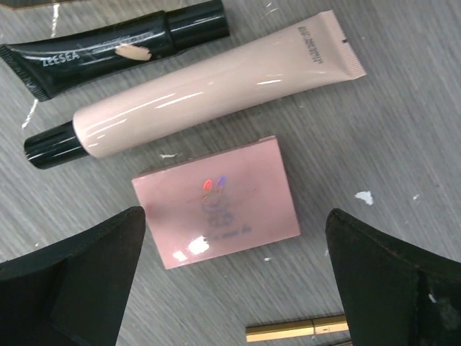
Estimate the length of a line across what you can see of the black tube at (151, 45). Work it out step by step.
True size ≈ 9.4 cm
Opposite edges: (16, 74), (228, 29)
Apparent size = √((228 - 16)² + (74 - 29)²) = 217 px
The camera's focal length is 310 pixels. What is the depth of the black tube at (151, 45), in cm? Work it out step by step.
Distance from the camera = focal length · true size / apparent size = 310 · 9.4 / 217 = 13.4 cm
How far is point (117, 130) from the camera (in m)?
0.134
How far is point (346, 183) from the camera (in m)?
0.164
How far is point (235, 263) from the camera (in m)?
0.175
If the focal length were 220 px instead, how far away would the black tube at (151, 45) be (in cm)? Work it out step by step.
Distance from the camera = focal length · true size / apparent size = 220 · 9.4 / 217 = 9.5 cm
